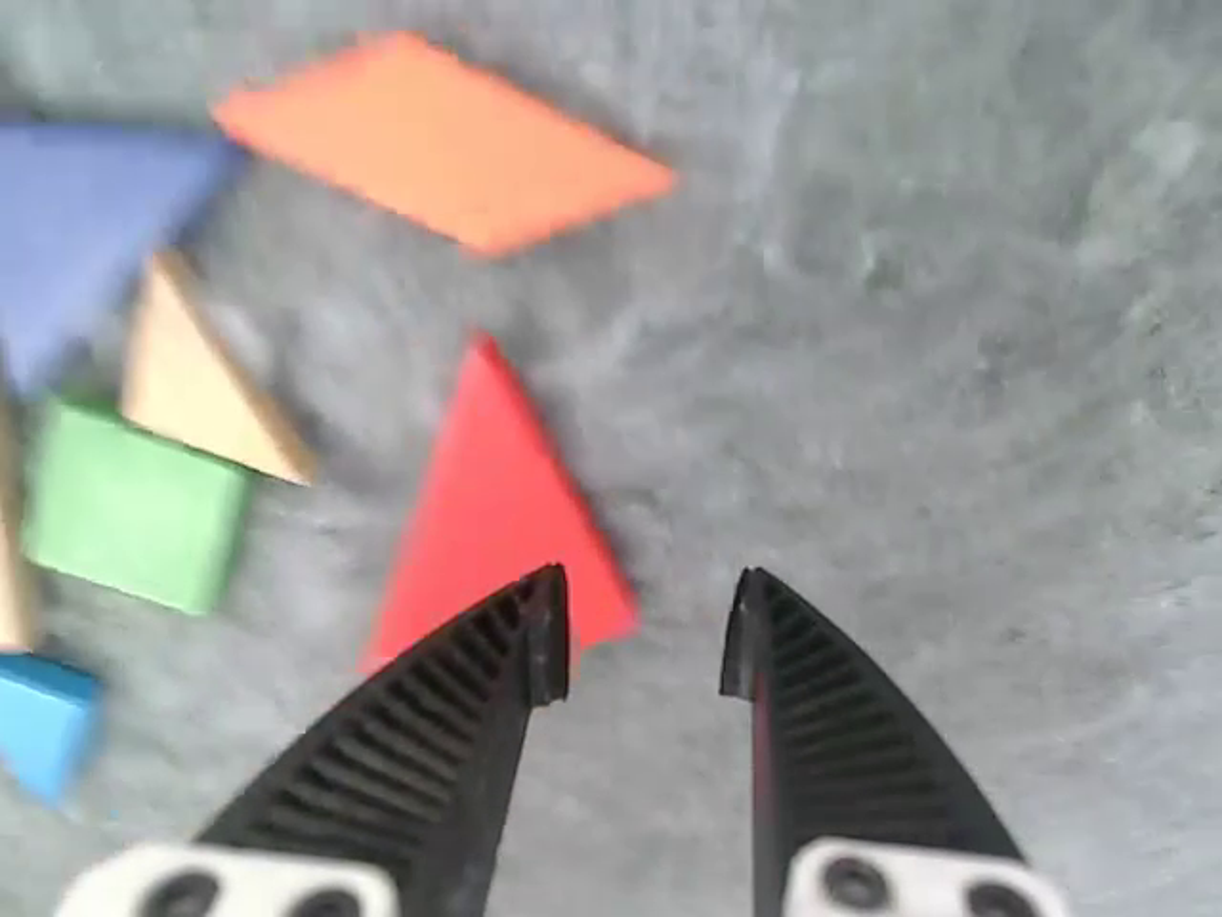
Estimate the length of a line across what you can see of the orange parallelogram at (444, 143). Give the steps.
True span: about 2.7 cm
Edge pixels: (410, 219), (478, 70)
Span in the image = sqrt((478 - 410)^2 + (219 - 70)^2) = 164 px
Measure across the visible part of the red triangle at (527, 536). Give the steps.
True span: about 4.4 cm
Edge pixels: (416, 501), (618, 565)
Span in the image = sqrt((618 - 416)^2 + (565 - 501)^2) = 212 px
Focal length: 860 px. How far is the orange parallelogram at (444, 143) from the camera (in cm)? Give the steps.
Distance = focal length * true span / span in the image = 860 * 2.7 / 164 = 14.2 cm
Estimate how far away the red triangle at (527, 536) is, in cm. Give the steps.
Distance = focal length * true span / span in the image = 860 * 4.4 / 212 = 17.8 cm
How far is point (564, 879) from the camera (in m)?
0.22
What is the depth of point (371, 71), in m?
0.14
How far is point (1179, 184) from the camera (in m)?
0.16
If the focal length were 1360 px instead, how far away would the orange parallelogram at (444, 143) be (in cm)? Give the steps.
Distance = focal length * true span / span in the image = 1360 * 2.7 / 164 = 22.4 cm
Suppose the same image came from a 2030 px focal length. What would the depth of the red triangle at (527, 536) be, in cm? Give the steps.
Distance = focal length * true span / span in the image = 2030 * 4.4 / 212 = 42.1 cm
